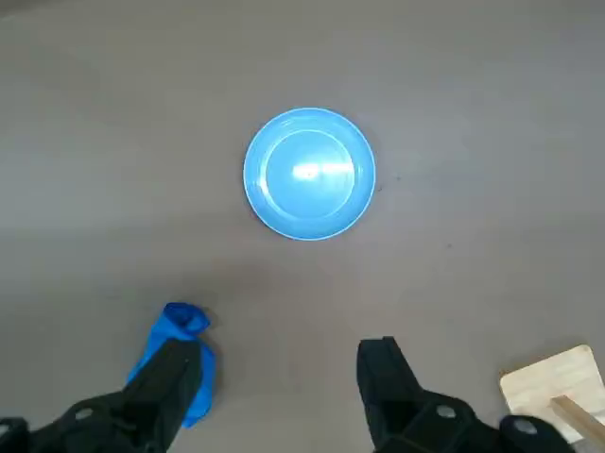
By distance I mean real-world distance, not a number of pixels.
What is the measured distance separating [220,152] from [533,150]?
1.612ft

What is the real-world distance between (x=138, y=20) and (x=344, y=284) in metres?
0.513

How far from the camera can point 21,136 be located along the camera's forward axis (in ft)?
1.834

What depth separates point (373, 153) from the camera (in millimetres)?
570

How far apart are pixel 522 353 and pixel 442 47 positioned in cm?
51.5

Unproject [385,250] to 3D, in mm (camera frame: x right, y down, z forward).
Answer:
(128, 32, 587)

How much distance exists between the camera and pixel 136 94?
0.554 meters

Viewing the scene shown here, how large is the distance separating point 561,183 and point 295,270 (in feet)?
1.466

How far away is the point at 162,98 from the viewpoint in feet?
1.822

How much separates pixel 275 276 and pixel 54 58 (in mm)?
472

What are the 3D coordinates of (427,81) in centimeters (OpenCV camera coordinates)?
(18.8, -22.9, 55.8)

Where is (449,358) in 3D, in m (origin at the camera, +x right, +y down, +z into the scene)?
(0.242, 0.215, 0.611)

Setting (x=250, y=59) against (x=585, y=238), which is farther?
(x=585, y=238)

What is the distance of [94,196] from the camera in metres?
0.571

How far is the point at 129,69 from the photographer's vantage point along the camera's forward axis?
1.803 ft

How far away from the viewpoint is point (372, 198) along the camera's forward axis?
57.8cm

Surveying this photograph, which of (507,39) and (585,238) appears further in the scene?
(585,238)

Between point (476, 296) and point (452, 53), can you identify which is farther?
point (476, 296)

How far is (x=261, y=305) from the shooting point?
23.39 inches

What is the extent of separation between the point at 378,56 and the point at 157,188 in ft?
1.302

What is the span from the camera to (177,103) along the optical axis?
55.6 centimetres
